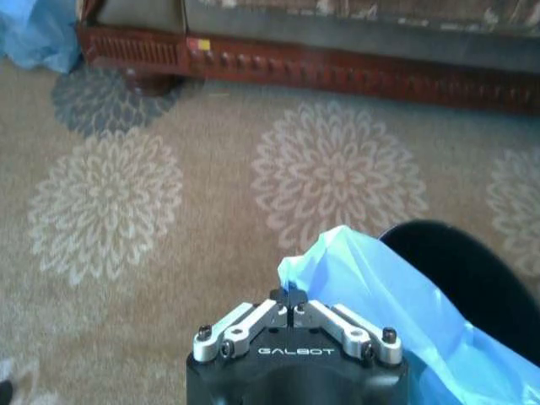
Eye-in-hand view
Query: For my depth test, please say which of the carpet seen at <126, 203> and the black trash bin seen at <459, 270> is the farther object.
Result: carpet
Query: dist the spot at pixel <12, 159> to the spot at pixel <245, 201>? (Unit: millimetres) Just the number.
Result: 568
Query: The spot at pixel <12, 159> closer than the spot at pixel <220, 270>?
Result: no
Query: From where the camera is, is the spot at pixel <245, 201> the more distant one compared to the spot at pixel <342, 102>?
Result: no
